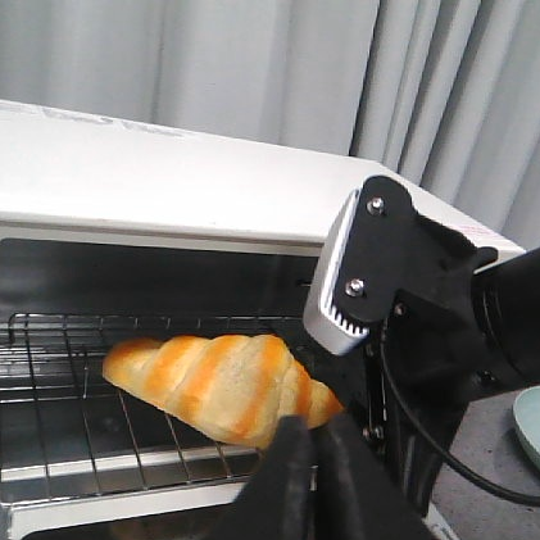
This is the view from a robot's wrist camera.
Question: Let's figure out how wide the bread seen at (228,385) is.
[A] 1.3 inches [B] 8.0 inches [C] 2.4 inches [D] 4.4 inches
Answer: [C]

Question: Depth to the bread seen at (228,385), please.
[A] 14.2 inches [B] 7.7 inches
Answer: [A]

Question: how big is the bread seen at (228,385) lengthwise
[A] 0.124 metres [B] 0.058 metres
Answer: [A]

